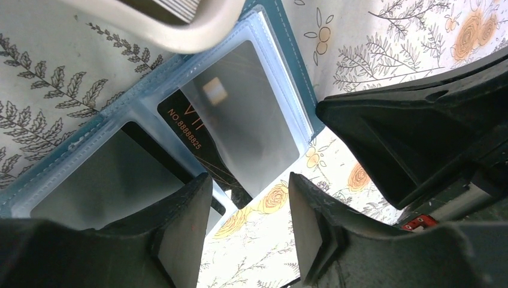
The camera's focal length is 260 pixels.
lateral correction for the dark VIP credit card @ column 175, row 109 = Left
